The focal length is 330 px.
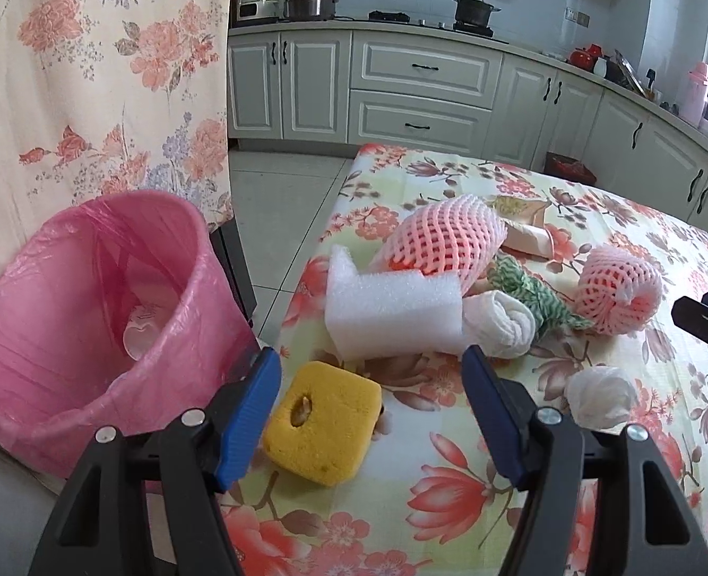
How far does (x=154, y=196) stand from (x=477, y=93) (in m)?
1.60

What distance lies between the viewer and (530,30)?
1320mm

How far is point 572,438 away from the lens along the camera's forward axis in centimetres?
6.1

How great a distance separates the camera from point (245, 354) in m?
0.25

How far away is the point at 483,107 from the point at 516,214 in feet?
4.70

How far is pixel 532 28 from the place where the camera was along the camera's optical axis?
131.2 cm

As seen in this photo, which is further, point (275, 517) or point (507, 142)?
point (507, 142)

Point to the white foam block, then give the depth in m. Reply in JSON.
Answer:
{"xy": [392, 317], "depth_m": 0.193}

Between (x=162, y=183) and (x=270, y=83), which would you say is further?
(x=270, y=83)

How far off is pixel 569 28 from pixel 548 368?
229.6cm

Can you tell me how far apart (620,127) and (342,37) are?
142.1 cm

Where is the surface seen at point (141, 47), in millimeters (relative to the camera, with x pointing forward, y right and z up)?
(287, -303, 324)

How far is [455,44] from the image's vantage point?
1179 mm

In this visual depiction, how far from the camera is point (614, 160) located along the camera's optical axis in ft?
3.58

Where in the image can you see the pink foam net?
[440,240]

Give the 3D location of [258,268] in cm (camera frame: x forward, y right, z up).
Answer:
(116.5, -35.2, 6.9)

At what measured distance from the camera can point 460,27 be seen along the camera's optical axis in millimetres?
1262

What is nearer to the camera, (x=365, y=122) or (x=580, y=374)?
(x=580, y=374)

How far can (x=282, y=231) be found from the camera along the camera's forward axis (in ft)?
4.31
